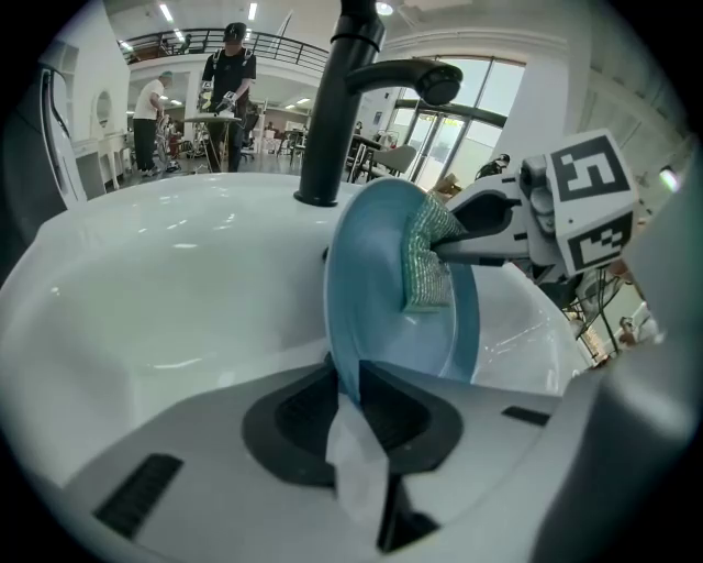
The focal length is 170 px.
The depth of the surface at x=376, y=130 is 401 centimeters.
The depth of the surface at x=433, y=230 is 16 centimeters.
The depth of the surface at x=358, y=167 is 152 centimeters.
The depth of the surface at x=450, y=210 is 16 centimeters.
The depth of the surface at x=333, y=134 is 11 centimeters.
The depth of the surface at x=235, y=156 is 120 centimeters.
